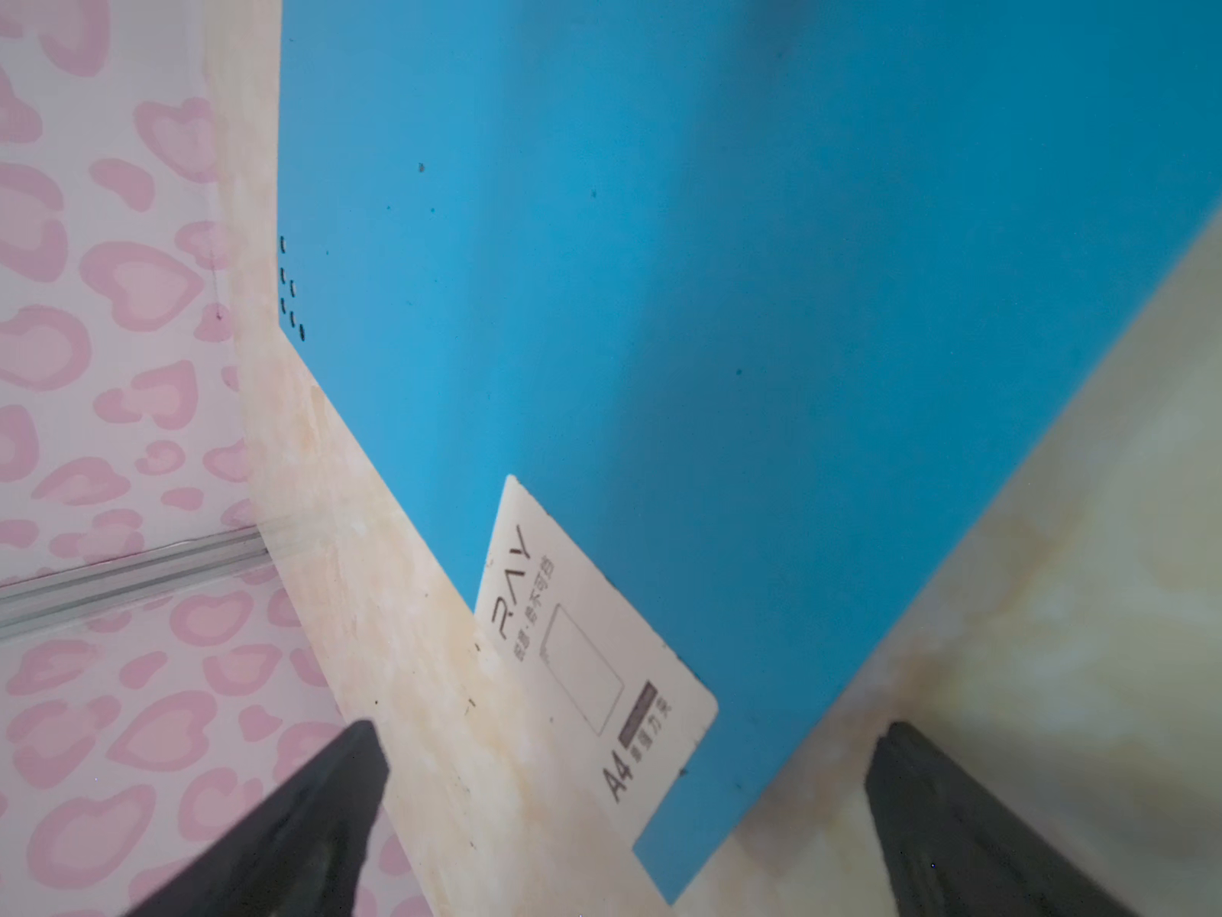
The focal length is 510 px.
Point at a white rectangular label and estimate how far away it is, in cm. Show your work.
Pixel: (586, 659)
Opposite edges: (486, 564), (677, 776)
Size in pixels = sqrt((677 - 486)^2 + (776 - 564)^2) = 285 px
Real size: about 8.0 cm
Depth = focal length * real size / size in pixels = 510 * 8.0 / 285 = 14.3 cm
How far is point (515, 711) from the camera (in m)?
0.212
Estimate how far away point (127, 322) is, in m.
0.443
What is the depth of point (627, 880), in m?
0.177
